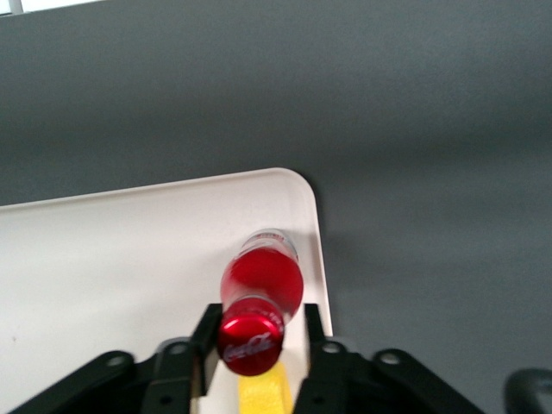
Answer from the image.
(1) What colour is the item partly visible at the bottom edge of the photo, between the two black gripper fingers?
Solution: Bright yellow
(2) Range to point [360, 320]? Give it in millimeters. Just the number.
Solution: 313
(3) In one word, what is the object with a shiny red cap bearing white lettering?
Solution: Bottle
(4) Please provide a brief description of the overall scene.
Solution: A red-capped bottle stands out near the corner of a white tray, which is set against a plain dark grey background. Black gripper fingers extend into view along the bottom of the photo on either side of the bottle. A yellow item is partly visible below the bottle at the bottom edge.
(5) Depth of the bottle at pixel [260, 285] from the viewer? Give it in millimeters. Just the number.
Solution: 158
